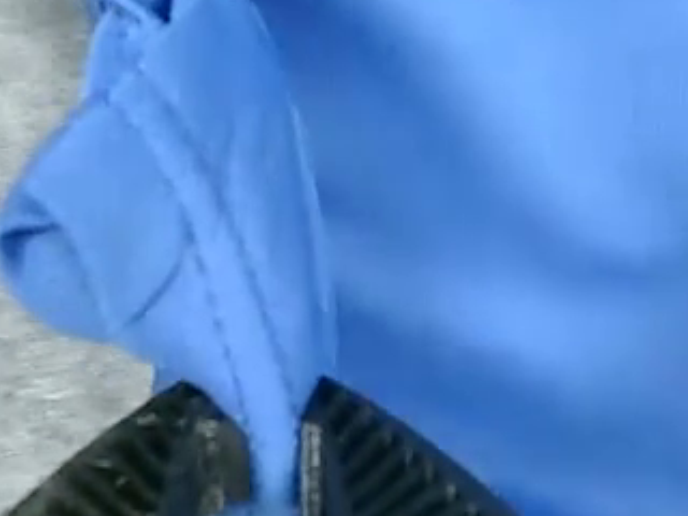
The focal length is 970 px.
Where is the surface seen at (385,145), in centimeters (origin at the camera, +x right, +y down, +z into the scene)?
(0.7, -1.8, 15.9)

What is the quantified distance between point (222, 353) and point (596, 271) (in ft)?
0.23

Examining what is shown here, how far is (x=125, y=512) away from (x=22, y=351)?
0.10 m

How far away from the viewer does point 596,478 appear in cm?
18.1

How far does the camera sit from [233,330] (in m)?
0.13

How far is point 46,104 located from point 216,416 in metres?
0.08

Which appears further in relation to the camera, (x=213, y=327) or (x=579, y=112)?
(x=579, y=112)

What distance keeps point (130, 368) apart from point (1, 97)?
0.06m

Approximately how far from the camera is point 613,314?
0.555ft

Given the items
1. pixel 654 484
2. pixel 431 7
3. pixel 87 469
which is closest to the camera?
pixel 87 469

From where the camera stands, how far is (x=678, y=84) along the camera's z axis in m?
0.16

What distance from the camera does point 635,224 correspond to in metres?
0.16

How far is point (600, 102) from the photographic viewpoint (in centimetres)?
15.6

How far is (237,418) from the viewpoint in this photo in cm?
12.5

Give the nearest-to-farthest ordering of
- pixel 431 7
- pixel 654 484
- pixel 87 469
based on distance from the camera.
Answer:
1. pixel 87 469
2. pixel 431 7
3. pixel 654 484

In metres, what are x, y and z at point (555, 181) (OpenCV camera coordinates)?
(0.035, -0.012, 0.160)

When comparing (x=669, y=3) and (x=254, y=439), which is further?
(x=669, y=3)

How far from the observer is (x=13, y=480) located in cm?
20.2

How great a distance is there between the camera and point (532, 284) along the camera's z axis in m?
0.17

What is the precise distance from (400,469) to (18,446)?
115mm

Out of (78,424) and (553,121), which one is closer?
(553,121)

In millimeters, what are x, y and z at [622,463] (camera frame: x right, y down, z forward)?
(51, 38, 181)
